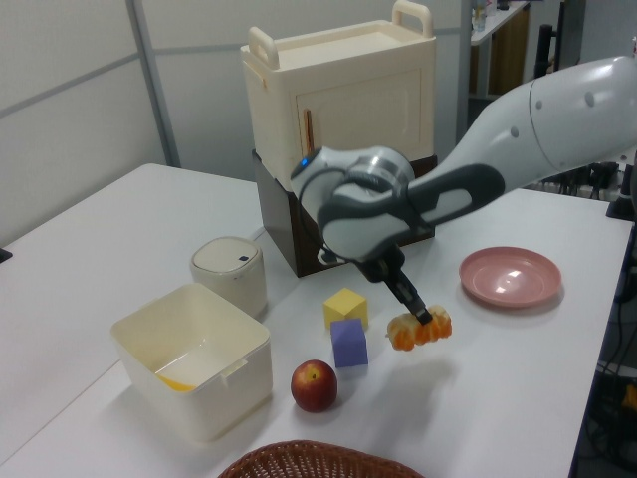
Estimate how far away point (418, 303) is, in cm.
96.1
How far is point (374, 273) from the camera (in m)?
0.954
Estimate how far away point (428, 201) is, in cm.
71.6
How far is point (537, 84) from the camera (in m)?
0.663
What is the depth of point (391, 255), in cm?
94.9
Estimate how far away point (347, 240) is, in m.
0.781
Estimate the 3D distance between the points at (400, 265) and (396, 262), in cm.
1.0
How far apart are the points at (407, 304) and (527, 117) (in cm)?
38.6
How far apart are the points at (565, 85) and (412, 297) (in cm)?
42.1
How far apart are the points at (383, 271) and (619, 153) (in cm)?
40.0
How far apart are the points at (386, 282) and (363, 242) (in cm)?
20.0
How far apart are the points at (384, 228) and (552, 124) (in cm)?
23.0
